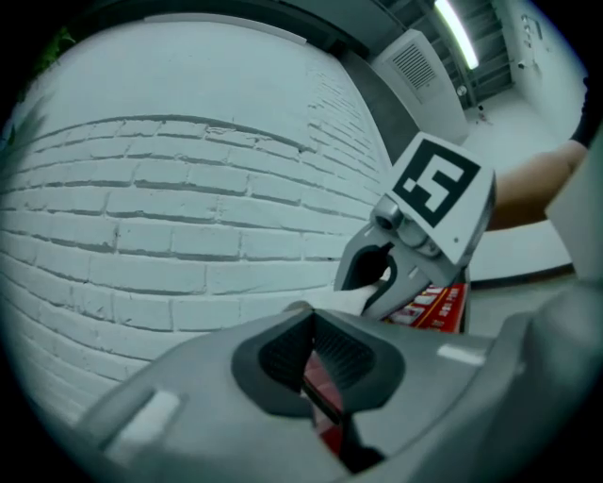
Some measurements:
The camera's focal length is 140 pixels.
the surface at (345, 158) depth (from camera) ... 44.9 cm.
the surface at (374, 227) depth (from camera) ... 14.8 cm.
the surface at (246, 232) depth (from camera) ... 25.2 cm.
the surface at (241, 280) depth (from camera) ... 23.4 cm.
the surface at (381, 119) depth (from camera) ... 60.0 cm.
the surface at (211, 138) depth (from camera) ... 23.9 cm.
